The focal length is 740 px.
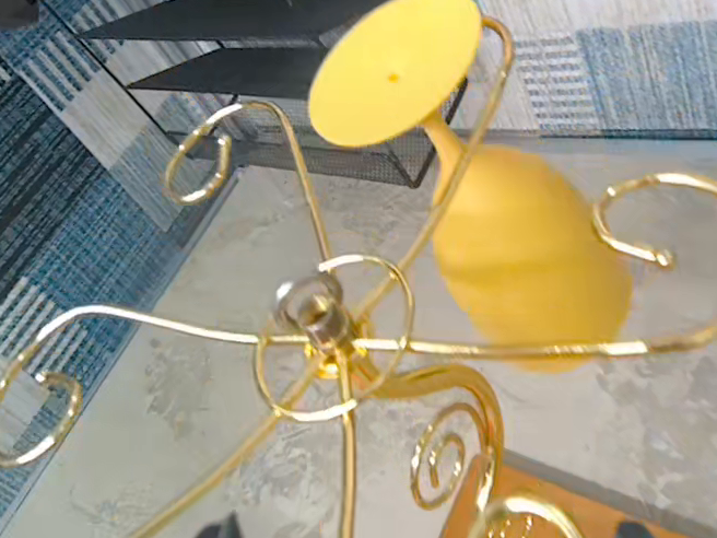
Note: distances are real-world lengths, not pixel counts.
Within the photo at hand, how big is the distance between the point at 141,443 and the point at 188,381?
0.215ft

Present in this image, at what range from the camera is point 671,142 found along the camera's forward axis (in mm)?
641

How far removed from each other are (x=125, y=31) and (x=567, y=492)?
53.6 centimetres

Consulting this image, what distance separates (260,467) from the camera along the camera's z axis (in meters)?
0.658

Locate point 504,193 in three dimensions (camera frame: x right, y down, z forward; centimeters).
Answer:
(6.3, -3.1, 30.8)

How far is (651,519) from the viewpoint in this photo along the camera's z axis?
478 mm

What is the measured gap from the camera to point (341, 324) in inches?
9.35

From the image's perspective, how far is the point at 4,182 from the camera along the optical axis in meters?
0.801

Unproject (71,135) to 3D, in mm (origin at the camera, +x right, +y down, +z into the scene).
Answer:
(-318, -145, 846)

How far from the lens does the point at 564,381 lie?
560 mm

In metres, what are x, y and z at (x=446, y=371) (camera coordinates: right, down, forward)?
(0.036, 0.036, 0.298)

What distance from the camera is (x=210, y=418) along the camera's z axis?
0.723m

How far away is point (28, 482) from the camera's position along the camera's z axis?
0.831m

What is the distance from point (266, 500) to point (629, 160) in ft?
1.352

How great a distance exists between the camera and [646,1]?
22.16 inches
